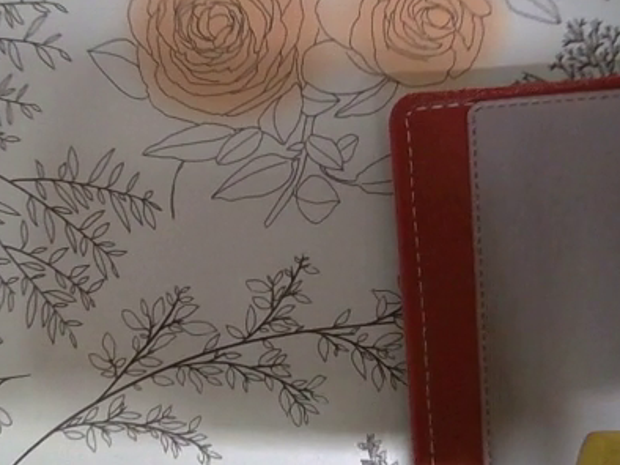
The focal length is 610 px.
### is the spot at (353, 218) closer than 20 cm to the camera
Yes.

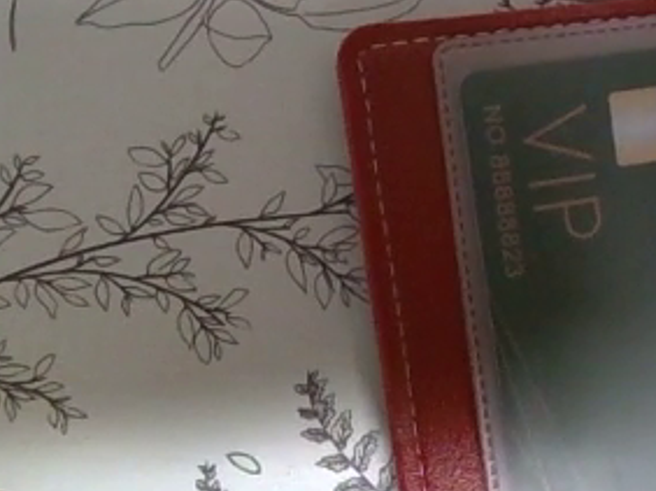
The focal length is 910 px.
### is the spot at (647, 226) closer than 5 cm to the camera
No.

